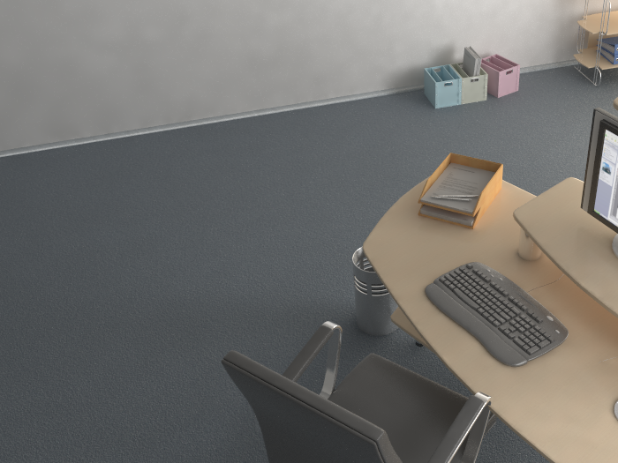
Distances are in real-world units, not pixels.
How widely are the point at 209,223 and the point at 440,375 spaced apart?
168cm

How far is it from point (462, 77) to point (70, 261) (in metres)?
2.84

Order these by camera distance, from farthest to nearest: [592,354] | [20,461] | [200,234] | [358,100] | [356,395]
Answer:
1. [358,100]
2. [200,234]
3. [20,461]
4. [356,395]
5. [592,354]

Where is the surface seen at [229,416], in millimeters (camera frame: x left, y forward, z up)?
(326, 3244, -760)

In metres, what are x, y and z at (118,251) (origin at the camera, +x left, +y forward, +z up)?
(1.02, 4.25, -0.11)

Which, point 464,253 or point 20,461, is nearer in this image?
point 464,253

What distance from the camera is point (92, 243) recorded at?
171 inches

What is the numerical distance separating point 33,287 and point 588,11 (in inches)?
162

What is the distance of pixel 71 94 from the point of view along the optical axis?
5.11 m

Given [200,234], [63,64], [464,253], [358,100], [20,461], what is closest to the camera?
[464,253]

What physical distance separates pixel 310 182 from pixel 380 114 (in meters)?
0.93

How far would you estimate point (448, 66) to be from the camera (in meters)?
5.37

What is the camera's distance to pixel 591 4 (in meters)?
5.43

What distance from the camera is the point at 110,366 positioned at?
355 cm

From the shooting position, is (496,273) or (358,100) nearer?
(496,273)

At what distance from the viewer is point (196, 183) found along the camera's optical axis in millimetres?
4748

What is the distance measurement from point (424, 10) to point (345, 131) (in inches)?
39.4

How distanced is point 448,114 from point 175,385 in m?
2.75

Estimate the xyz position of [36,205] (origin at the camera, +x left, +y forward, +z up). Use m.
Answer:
(1.61, 4.70, 0.15)

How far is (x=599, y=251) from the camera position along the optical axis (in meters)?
2.49

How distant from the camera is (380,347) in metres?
3.48

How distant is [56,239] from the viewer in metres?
4.40

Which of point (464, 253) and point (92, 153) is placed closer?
point (464, 253)
